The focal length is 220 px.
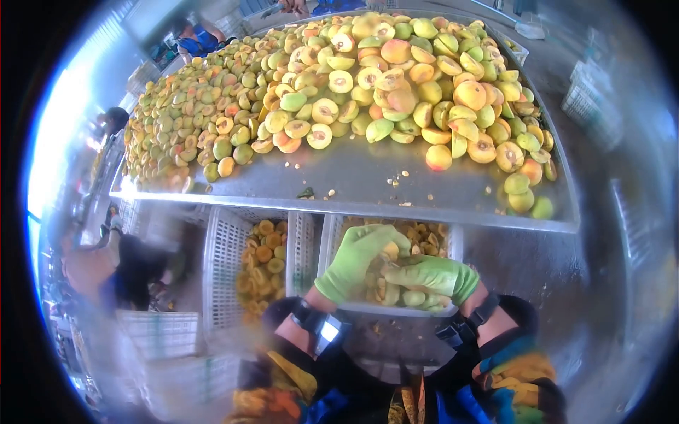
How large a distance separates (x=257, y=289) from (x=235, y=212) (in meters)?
0.30

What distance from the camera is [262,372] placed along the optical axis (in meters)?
0.22

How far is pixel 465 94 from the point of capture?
363 millimetres

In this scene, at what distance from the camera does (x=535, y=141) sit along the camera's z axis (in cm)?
36.4

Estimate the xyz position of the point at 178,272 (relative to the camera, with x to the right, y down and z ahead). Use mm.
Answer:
(-958, 283, 816)

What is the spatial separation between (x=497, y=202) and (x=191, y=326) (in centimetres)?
128.4

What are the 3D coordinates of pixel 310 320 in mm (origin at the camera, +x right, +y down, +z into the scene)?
(-69, 140, 272)

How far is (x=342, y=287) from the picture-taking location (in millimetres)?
287

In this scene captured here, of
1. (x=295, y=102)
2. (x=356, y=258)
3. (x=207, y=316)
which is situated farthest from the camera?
(x=207, y=316)

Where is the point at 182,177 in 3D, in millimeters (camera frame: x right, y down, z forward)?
(-572, -133, 516)

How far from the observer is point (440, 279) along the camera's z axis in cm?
26.9

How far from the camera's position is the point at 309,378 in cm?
24.1

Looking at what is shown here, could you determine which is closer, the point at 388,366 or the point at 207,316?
the point at 207,316

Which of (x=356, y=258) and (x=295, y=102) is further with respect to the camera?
(x=295, y=102)

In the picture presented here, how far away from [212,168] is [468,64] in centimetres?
71.6

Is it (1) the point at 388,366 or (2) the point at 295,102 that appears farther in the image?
(1) the point at 388,366

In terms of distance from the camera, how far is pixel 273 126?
1.441ft

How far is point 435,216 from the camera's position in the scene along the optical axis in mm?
353

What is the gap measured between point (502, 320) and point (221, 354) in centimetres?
79.6

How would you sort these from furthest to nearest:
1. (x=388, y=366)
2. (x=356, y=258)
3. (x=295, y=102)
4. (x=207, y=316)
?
(x=388, y=366)
(x=207, y=316)
(x=295, y=102)
(x=356, y=258)

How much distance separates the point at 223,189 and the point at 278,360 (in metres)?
0.46

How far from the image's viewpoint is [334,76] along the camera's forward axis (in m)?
0.42

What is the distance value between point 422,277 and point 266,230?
70.0 cm
